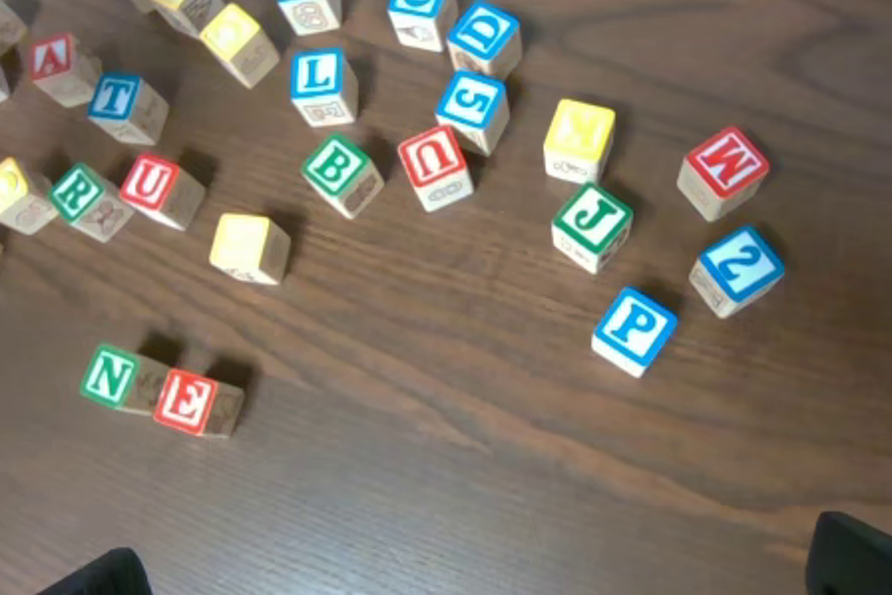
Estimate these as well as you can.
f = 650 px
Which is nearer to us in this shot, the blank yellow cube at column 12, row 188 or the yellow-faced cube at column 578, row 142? The yellow-faced cube
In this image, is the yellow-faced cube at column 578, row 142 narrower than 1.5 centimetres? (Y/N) N
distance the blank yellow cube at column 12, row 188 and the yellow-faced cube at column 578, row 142 About 13.4 inches
